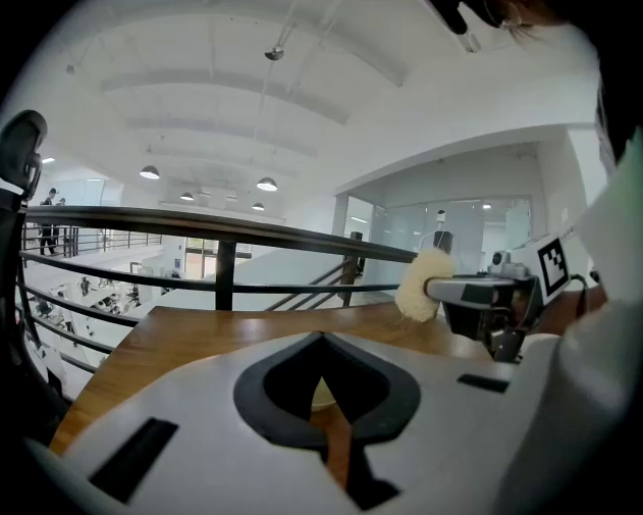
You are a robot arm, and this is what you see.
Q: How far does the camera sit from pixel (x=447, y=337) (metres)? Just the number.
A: 0.4
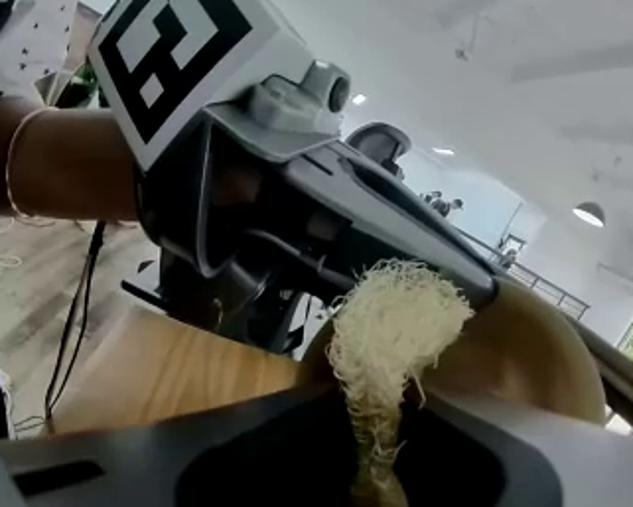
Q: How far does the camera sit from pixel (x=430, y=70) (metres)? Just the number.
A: 3.9
